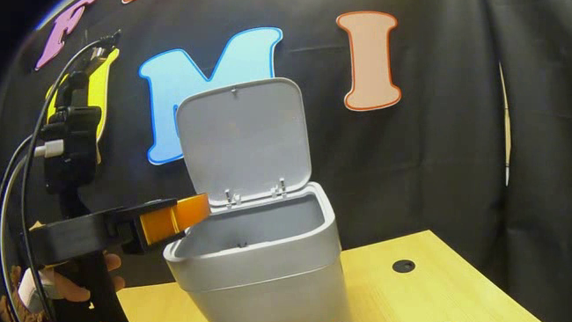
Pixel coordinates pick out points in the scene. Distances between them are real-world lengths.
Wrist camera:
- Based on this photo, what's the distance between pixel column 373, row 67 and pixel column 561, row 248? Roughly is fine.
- Around 0.69 meters.
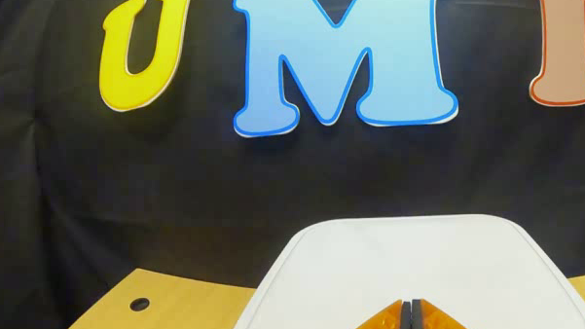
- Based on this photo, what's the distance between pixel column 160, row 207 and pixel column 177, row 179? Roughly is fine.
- Around 0.10 meters.
